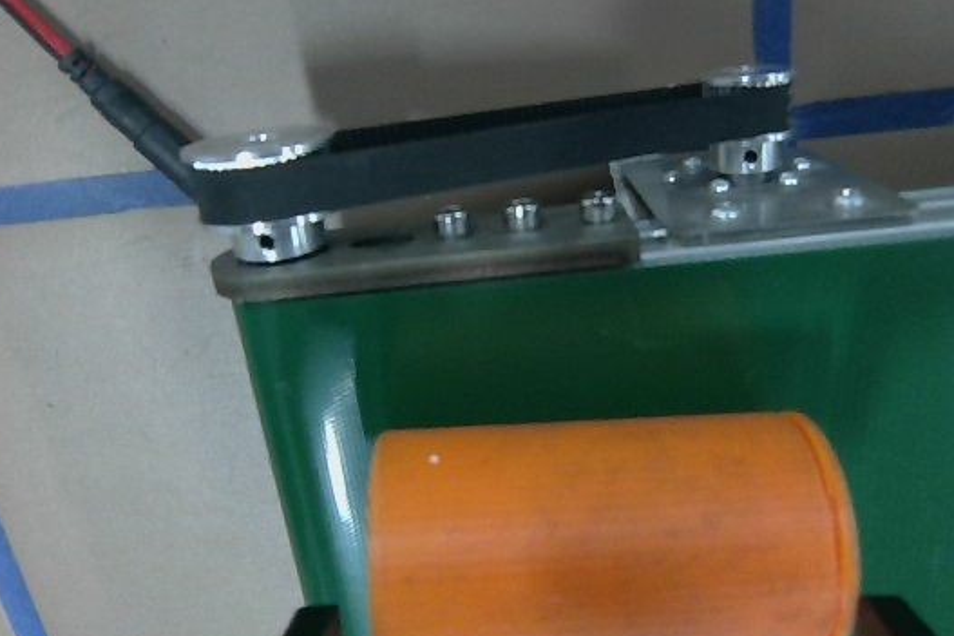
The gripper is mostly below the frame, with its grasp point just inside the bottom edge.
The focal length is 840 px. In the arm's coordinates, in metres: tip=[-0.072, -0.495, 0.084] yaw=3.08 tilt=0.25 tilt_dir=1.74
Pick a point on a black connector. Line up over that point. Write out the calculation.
Black connector: pixel (152, 134)
Where the gripper would land: (591, 619)
Offset right in the image ≈ -0.098 m
Offset up in the image ≈ 0.081 m
Image right, in the arm's axes = (cos(yaw), sin(yaw)) = (cos(3.08), sin(3.08)) = (-0.998, 0.062)
Image up, in the arm's axes = (-sin(yaw), cos(yaw)) = (-0.062, -0.998)
Move = offset right × image right + offset up × image up = -0.098 × (-0.998, 0.062) + 0.081 × (-0.062, -0.998) = (0.093, -0.087) m
Target = tip + move = (-0.072, -0.495) + (0.093, -0.087) = (0.021, -0.582) m
Distance to move = √(0.093² + (-0.087)²) = 0.127 m
Lined up already (within 0.02 m)? 0.127 ≥ 0.02, so no
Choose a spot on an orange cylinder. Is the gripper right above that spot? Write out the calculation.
Orange cylinder: pixel (587, 549)
Where the gripper would land: (591, 619)
Offset right in the image ≈ -0.001 m
Offset up in the image ≈ 0.020 m
Image right, in the arm's axes = (cos(yaw), sin(yaw)) = (cos(3.08), sin(3.08)) = (-0.998, 0.062)
Image up, in the arm's axes = (-sin(yaw), cos(yaw)) = (-0.062, -0.998)
Move = offset right × image right + offset up × image up = -0.001 × (-0.998, 0.062) + 0.020 × (-0.062, -0.998) = (0.000, -0.020) m
Target = tip + move = (-0.072, -0.495) + (0.000, -0.020) = (-0.072, -0.515) m
Distance to move = √(0.000² + (-0.020)²) = 0.02000 m
Lined up (within 0.02 m)? 0.02000 ≥ 0.02, so no
